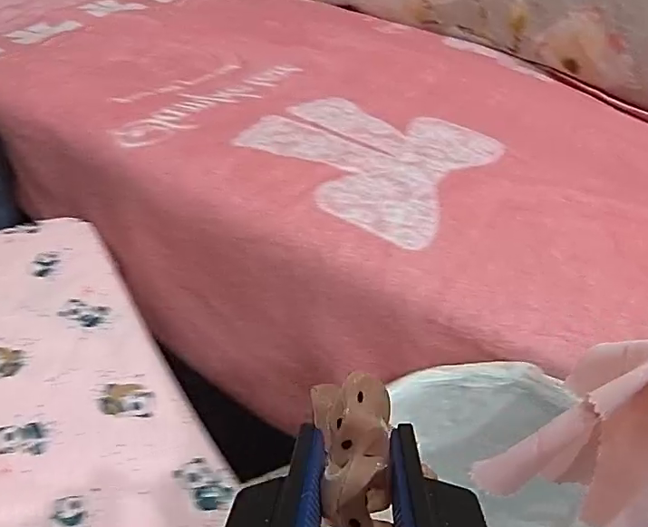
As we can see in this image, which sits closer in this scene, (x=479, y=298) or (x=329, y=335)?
(x=479, y=298)

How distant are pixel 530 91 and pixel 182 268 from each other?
1.935 feet

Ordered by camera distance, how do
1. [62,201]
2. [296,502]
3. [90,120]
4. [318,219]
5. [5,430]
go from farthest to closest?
[62,201] → [90,120] → [318,219] → [5,430] → [296,502]

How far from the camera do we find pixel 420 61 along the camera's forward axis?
0.803 metres

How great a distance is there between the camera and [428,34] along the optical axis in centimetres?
93.9

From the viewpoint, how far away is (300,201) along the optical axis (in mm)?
459

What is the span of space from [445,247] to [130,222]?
30.2 cm

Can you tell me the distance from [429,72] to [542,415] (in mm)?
546

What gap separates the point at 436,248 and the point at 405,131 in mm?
207

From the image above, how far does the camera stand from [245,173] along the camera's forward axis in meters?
0.478

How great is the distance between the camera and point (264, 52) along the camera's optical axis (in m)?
0.738

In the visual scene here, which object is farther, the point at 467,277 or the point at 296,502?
the point at 467,277

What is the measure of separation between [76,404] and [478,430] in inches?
11.69

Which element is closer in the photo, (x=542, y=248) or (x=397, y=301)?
(x=397, y=301)

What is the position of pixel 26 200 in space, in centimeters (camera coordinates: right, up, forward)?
(-40.1, 9.0, 67.5)

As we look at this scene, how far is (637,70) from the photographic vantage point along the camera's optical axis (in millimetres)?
798

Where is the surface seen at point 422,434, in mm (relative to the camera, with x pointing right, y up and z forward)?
(74, -129, 406)

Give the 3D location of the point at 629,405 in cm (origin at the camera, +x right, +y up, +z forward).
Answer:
(9.3, -4.2, 14.8)

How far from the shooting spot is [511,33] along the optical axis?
895 mm

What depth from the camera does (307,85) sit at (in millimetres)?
661

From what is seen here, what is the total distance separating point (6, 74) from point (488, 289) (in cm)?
62.2

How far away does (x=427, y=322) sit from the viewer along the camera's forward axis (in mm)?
409

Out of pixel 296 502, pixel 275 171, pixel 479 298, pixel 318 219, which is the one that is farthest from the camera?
pixel 275 171
